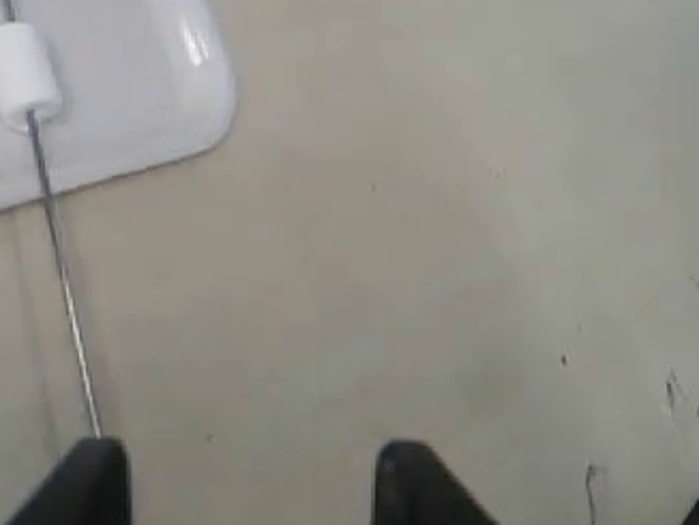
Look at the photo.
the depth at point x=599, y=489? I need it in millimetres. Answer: 491mm from the camera.
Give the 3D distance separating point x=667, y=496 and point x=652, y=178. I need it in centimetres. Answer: It comes to 18.3cm.
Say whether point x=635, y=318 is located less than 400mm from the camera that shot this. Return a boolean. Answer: false
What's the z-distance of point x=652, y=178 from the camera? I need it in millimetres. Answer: Somewhere near 621mm.
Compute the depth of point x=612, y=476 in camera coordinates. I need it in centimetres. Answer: Point x=612, y=476 sits about 50.2cm away.
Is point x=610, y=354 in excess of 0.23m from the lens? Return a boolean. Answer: true
